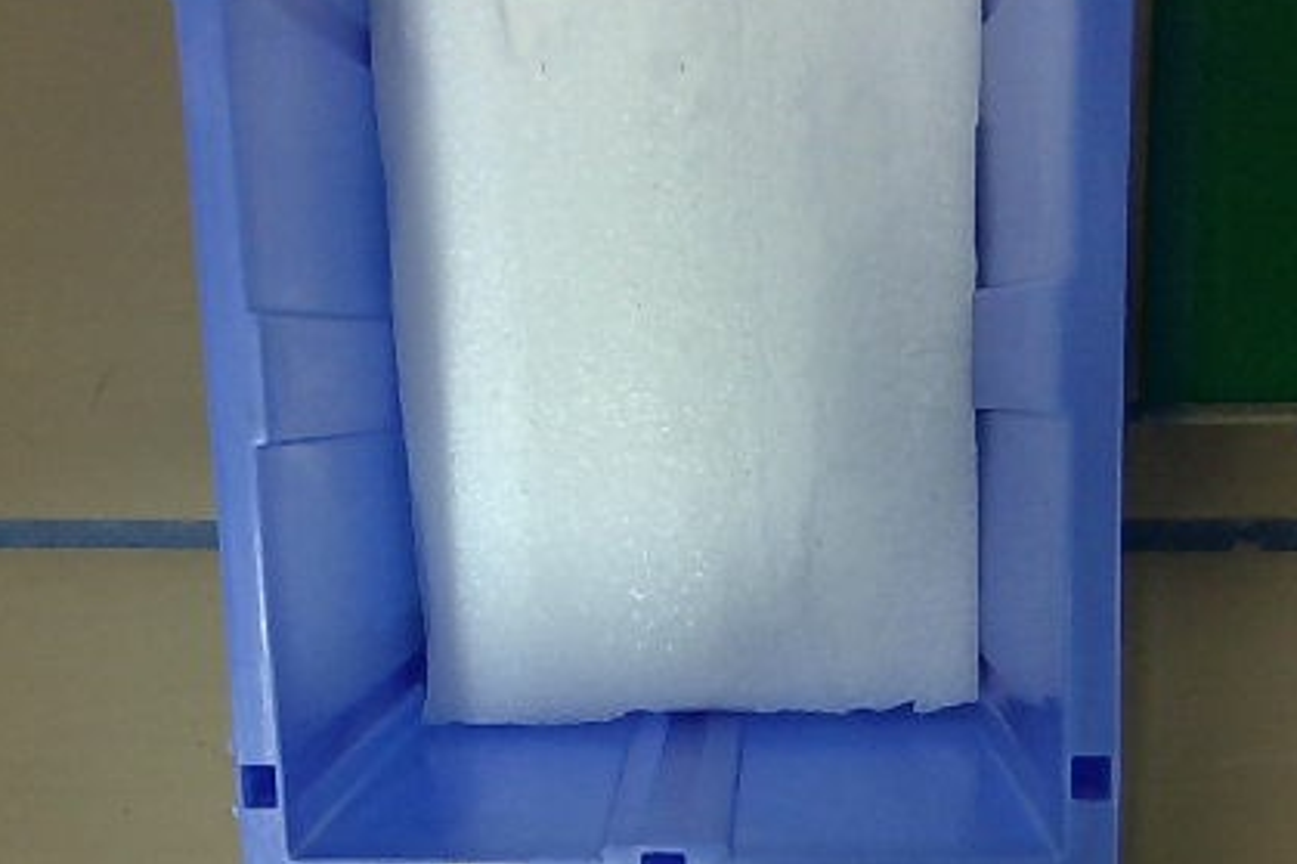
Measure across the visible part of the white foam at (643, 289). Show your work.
True size ≈ 16.7 cm
Endpoints: (394, 289), (970, 289)
Size in pixels = 970 - 394 = 576 px
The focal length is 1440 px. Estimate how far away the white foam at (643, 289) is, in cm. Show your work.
Distance from the camera = focal length × true size / size in pixels = 1440 × 16.7 / 576 = 41.8 cm
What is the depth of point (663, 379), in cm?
42.4
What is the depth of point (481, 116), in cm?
41.5
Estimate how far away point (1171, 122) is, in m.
0.37
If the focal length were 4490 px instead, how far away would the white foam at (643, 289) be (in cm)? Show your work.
Distance from the camera = focal length × true size / size in pixels = 4490 × 16.7 / 576 = 130.2 cm
